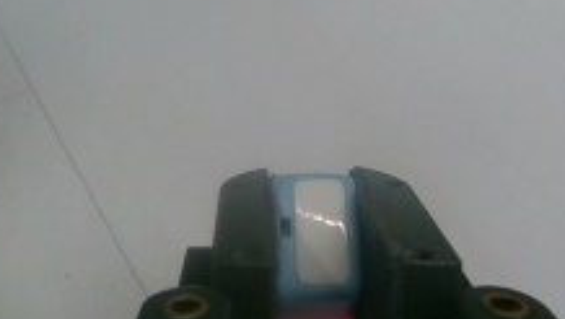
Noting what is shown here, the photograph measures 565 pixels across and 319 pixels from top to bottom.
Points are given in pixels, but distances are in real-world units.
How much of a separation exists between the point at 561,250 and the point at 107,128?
16.5 cm

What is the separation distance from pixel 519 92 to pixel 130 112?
0.511 feet

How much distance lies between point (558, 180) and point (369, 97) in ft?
0.248

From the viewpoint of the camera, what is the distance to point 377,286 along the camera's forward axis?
0.274ft

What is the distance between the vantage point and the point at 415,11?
10.28 inches

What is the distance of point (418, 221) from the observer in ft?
0.283

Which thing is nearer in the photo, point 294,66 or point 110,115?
point 110,115

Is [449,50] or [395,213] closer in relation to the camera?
[395,213]

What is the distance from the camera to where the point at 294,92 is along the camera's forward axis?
0.226m

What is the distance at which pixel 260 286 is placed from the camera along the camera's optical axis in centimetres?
7.7

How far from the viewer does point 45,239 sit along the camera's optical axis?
0.587 ft

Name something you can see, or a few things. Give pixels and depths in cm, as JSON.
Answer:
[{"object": "blue stamp", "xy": [317, 247], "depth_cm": 9.4}]

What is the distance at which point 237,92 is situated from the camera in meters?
0.224

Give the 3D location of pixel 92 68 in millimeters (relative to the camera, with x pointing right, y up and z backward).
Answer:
(-77, 37, -226)

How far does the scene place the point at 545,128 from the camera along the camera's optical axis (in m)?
0.223

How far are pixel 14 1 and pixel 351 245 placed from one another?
219mm

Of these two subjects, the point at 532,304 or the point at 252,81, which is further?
the point at 252,81

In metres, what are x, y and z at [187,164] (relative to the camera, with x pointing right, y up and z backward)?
(-0.034, -0.002, -0.201)
